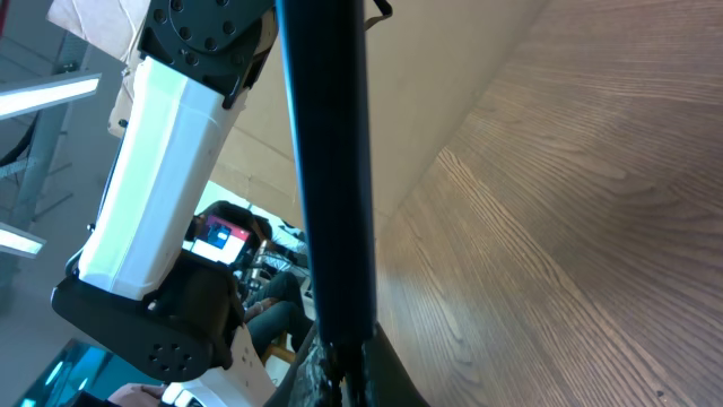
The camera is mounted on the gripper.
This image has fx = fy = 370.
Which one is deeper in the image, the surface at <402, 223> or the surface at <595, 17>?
surface at <402, 223>

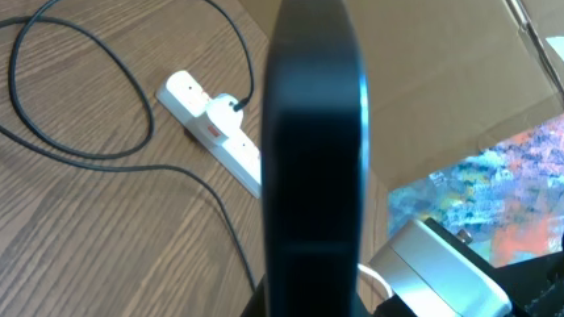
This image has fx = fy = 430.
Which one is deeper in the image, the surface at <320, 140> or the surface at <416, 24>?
surface at <416, 24>

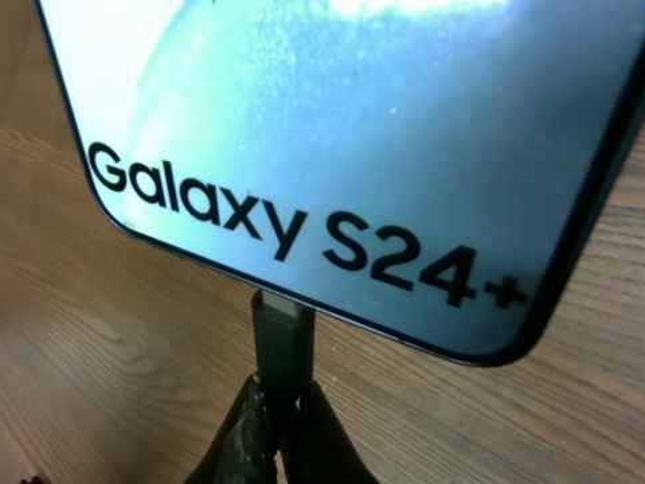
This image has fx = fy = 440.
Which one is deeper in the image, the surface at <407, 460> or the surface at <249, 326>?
surface at <249, 326>

